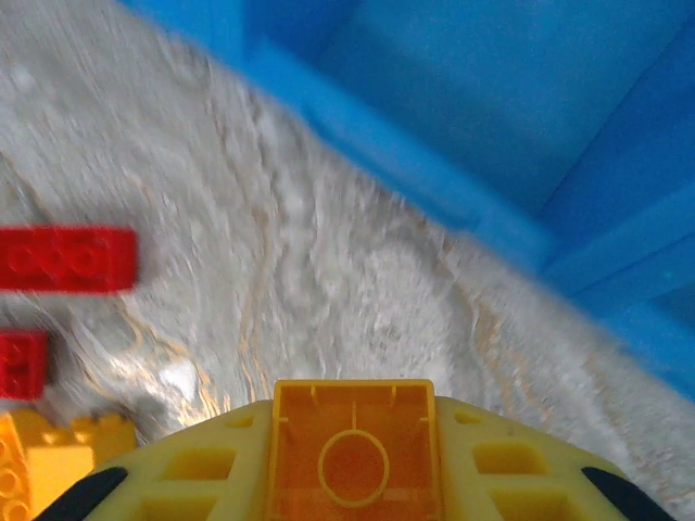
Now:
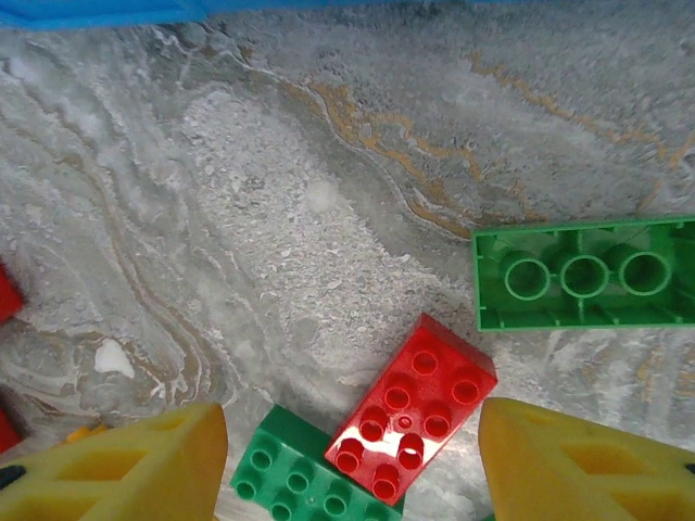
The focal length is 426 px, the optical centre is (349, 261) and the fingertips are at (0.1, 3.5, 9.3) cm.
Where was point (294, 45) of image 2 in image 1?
[483, 267]
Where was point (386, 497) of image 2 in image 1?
out of view
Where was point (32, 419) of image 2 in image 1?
[66, 377]
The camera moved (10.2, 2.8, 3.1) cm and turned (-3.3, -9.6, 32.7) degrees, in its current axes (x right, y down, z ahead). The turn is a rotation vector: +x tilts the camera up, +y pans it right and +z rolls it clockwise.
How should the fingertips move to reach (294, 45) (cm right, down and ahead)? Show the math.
In image 1: (483, 267)
Lens distortion: small
With the camera's turn undone = (483, 267) rotated by (3.3, 9.6, -32.7) degrees = (537, 144)
Disparity in x = 537 - 294 = 243 px
Pixels from centre = 537 - 349 = 188 px
Depth = (focal length × move right - pixels from centre × move ahead) / disparity = (426 × 10.2 - 188 × 3.1) / 243 = (4345.2 - 582.8) / 243 = 3762.4 / 243 = 15.5 cm
Right of the camera = (x - centre x) × depth / focal length = (294 - 349) × 15.5 / 426 = -2.0 cm
Down from the camera = (y - centre y) × depth / focal length = (45 - 261) × 15.5 / 426 = -7.9 cm
Offset = (right, down, depth) - fingertips = (-2.0, -7.9, 15.5) - (0.1, 3.5, 9.3) = (-2.1, -11.4, 6.2) cm
Is that point where the fingertips would close? no
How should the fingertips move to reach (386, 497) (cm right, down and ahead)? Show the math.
In image 1: out of view, so can't triangulate
Estimated depth ≈ 15.4 cm
Right of the camera ≈ 1.4 cm
Down from the camera ≈ 8.7 cm
Offset = (right, down, depth) - fingertips = (1.4, 8.7, 15.4) - (0.1, 3.5, 9.3) = (1.3, 5.2, 6.1) cm
Is that point where the fingertips would close? no
